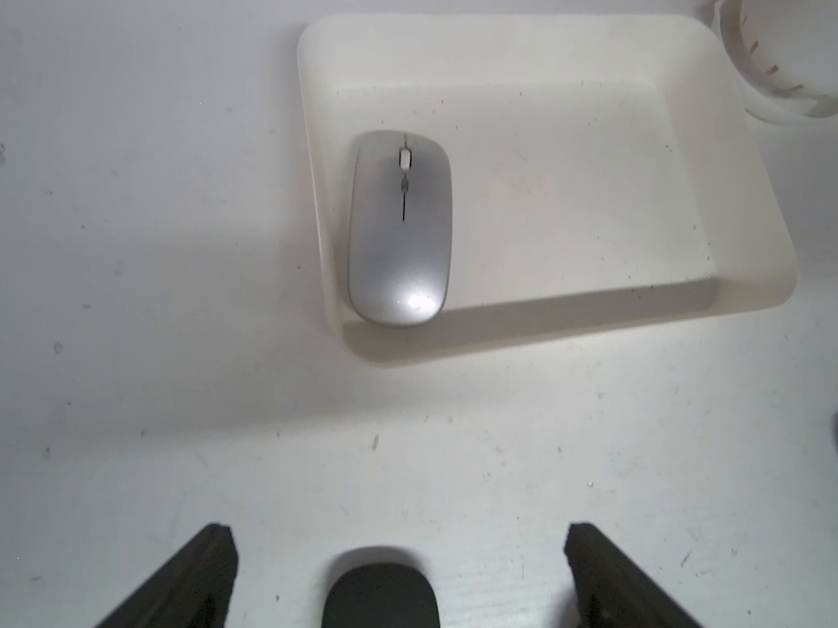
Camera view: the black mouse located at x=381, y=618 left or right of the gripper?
To center on the black mouse located at x=381, y=618, the arm must translate left.
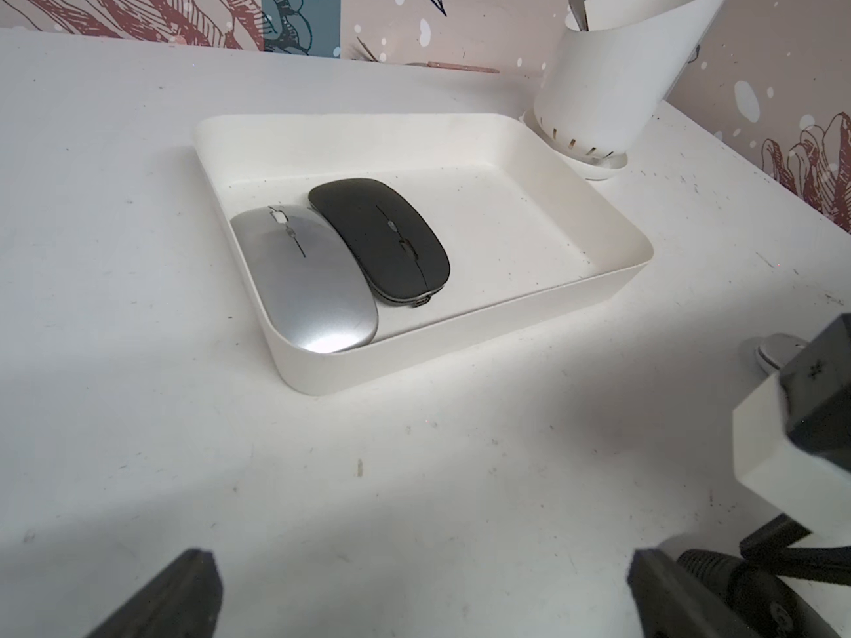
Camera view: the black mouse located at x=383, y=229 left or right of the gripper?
To center on the black mouse located at x=383, y=229, the arm must translate left.
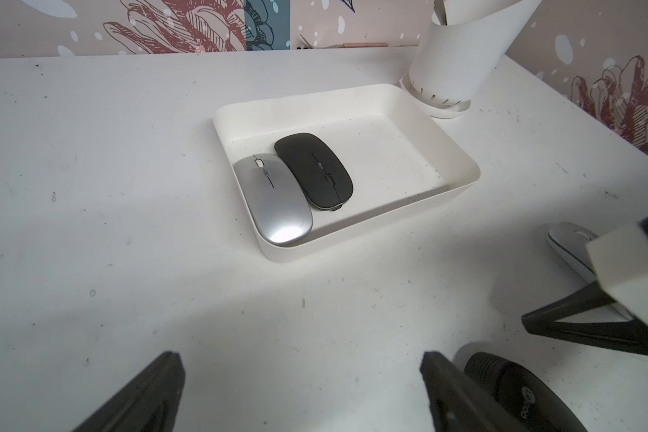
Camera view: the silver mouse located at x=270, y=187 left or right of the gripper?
To center on the silver mouse located at x=270, y=187, the arm must translate left.
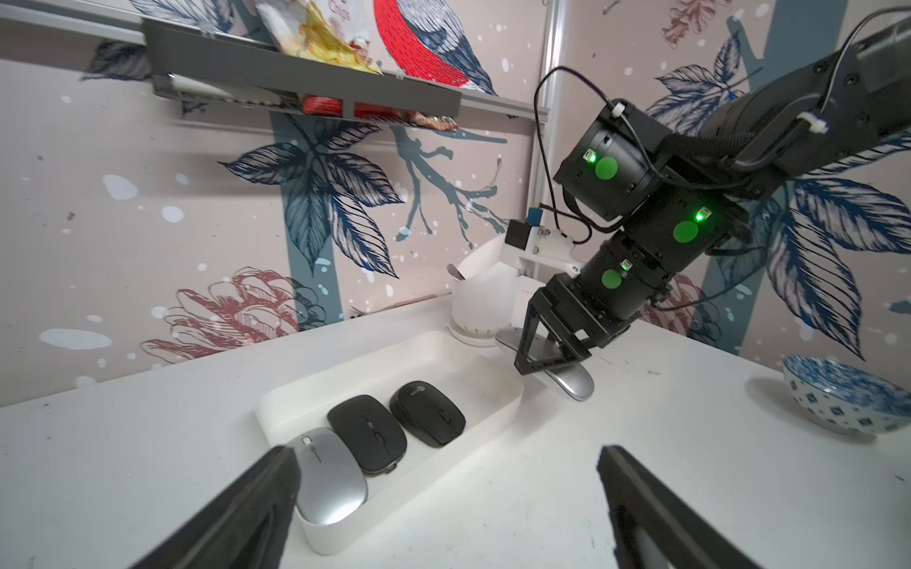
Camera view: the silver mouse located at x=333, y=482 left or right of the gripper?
To center on the silver mouse located at x=333, y=482, the arm must translate left.
